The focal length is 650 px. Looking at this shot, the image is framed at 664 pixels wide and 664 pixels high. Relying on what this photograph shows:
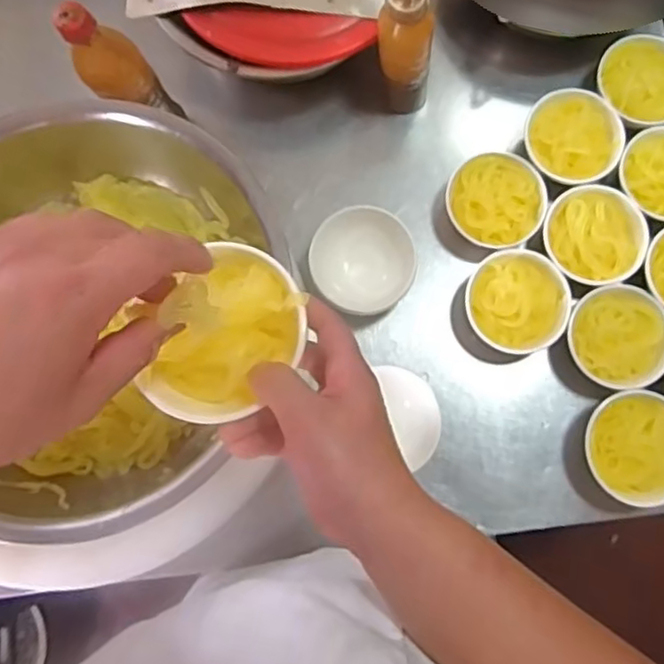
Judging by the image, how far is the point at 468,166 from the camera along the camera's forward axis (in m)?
0.729

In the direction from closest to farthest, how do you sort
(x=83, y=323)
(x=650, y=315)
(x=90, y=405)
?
(x=83, y=323)
(x=90, y=405)
(x=650, y=315)

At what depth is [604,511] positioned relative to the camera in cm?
71.2

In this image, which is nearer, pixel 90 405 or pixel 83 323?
pixel 83 323

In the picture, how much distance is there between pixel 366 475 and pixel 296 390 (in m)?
0.064

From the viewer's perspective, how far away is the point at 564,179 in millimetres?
704

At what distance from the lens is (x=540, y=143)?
721 mm

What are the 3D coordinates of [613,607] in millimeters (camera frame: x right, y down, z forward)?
(664, 634, 1528)

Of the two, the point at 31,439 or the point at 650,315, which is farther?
the point at 650,315

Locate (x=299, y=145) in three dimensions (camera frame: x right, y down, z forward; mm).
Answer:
(-39, -241, 811)

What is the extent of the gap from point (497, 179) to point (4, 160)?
0.531 metres

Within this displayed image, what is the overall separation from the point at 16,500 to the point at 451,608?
16.39 inches

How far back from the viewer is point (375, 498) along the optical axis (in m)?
0.377

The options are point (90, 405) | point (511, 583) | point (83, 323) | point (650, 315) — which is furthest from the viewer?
point (650, 315)

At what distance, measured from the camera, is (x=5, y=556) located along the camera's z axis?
71.2 centimetres

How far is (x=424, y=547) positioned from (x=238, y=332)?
180 millimetres

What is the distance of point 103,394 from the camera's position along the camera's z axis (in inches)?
12.47

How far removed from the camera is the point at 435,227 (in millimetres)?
765

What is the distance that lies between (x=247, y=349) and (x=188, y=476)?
19.4 cm

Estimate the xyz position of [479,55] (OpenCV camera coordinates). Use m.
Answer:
(0.212, -0.398, 0.874)

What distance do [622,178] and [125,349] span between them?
0.607 metres

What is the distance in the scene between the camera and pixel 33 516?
585mm

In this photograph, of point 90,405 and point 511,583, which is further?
point 511,583
